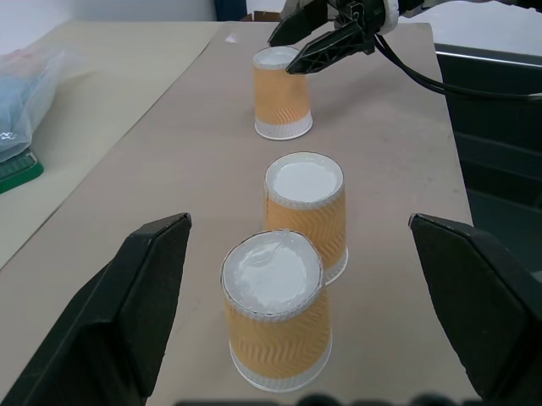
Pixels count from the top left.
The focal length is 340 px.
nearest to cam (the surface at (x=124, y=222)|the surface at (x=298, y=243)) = the surface at (x=298, y=243)
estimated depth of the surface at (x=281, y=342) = 6.6in
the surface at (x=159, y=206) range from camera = 12.8in
